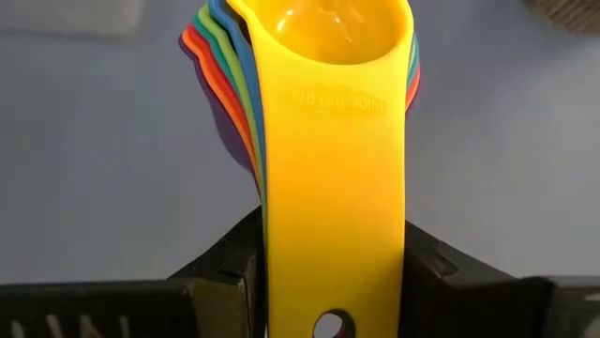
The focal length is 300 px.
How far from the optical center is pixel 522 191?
0.216 m

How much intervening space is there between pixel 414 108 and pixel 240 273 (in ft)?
0.684

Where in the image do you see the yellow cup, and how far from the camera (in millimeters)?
(322, 27), 95 millimeters

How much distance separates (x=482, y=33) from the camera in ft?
0.836

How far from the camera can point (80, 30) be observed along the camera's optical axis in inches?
9.37

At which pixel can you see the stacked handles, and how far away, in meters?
(334, 253), 0.073 meters

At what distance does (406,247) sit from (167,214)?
169 millimetres

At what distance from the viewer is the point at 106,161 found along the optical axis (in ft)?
0.694

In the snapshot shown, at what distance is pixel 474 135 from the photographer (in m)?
0.227

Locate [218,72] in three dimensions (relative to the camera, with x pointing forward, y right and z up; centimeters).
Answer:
(8.8, -2.2, 2.8)

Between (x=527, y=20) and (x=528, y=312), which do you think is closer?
(x=528, y=312)

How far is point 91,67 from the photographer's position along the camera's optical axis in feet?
0.760

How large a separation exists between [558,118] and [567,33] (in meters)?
0.084

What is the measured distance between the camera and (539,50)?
0.252 meters

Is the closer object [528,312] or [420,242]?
[528,312]

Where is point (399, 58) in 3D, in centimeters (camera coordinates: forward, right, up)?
(8.0, 2.7, 2.9)

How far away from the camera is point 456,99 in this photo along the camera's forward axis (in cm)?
23.6

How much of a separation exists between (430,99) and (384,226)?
7.57 inches
